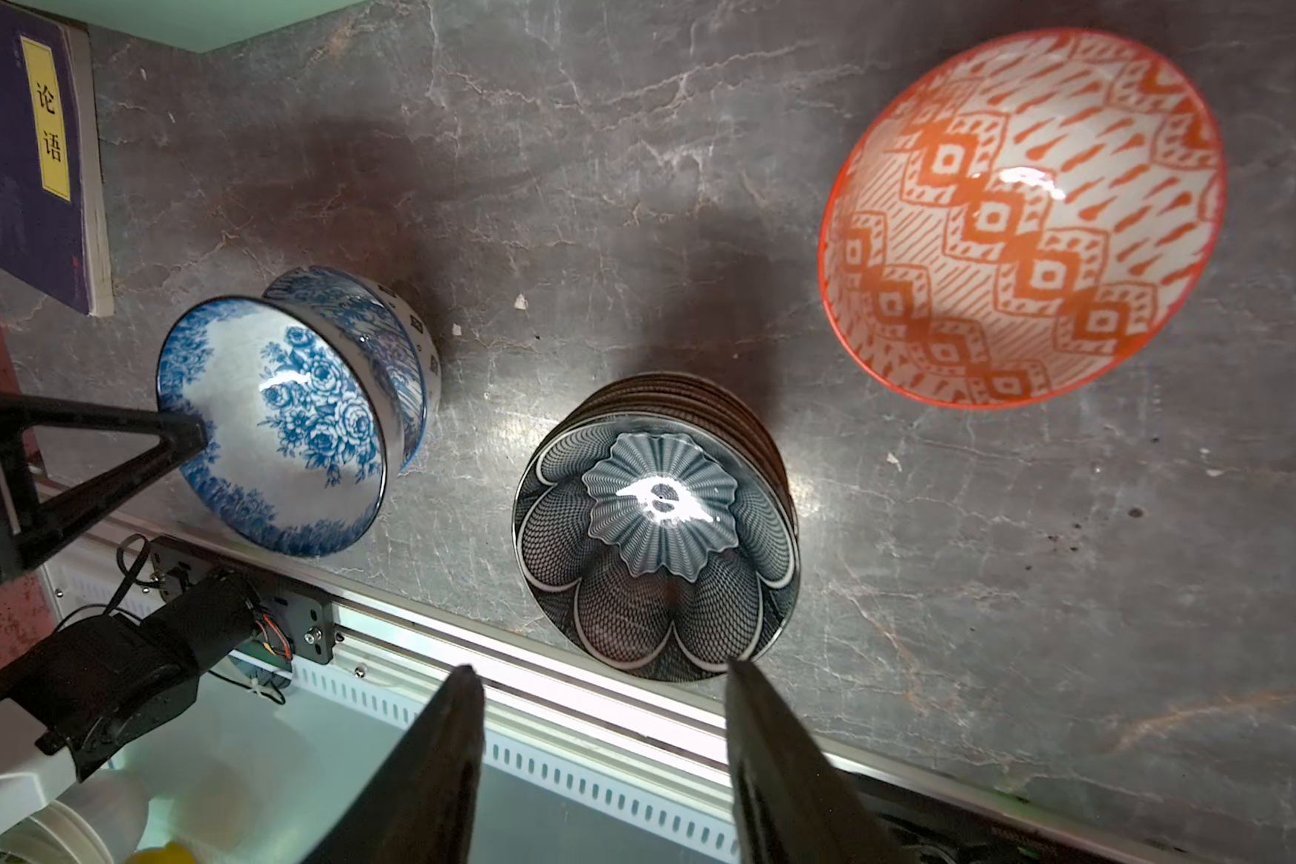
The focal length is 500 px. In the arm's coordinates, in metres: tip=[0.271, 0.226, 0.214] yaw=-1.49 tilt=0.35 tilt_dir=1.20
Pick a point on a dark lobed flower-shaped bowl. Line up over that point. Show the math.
Dark lobed flower-shaped bowl: at (652, 515)
Spot straight below the gripper: (697, 436)
Gap right in the image ≈ -0.020 m
Gap up in the image ≈ -0.045 m
Image right, in the arm's axes = (cos(yaw), sin(yaw)) = (cos(-1.49), sin(-1.49)) = (0.081, -0.997)
Image up, in the arm's axes = (-sin(yaw), cos(yaw)) = (0.997, 0.081)
Move = gap right × image right + gap up × image up = -0.020 × (0.081, -0.997) + (-0.045) × (0.997, 0.081) = (-0.046, 0.016) m
New position = tip + move = (0.271, 0.226) + (-0.046, 0.016) = (0.225, 0.242) m
Distance to move = √((-0.046)² + 0.016²) = 0.049 m
Lined up to begin with (within 0.02 m)? 0.049 ≥ 0.02, so no
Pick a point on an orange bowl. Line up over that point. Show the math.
Orange bowl: at (1024, 215)
Spot straight below the gripper: (697, 436)
Gap right in the image ≈ 0.120 m
Gap up in the image ≈ 0.086 m
Image right, in the arm's axes = (cos(yaw), sin(yaw)) = (cos(-1.49), sin(-1.49)) = (0.081, -0.997)
Image up, in the arm's axes = (-sin(yaw), cos(yaw)) = (0.997, 0.081)
Move = gap right × image right + gap up × image up = 0.120 × (0.081, -0.997) + 0.086 × (0.997, 0.081) = (0.095, -0.113) m
New position = tip + move = (0.271, 0.226) + (0.095, -0.113) = (0.366, 0.113) m
Distance to move = √(0.095² + (-0.113)²) = 0.148 m
Lined up to begin with (within 0.02 m)? 0.148 ≥ 0.02, so no
